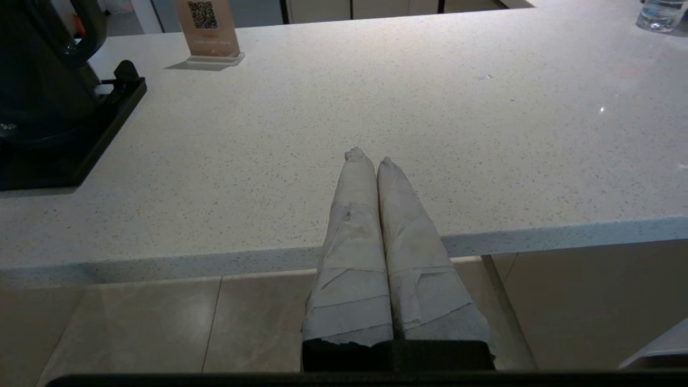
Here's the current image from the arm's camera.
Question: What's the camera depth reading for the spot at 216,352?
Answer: roughly 118.0 cm

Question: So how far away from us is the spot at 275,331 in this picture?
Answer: roughly 122.8 cm

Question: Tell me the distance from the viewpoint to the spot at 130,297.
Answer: roughly 131.5 cm

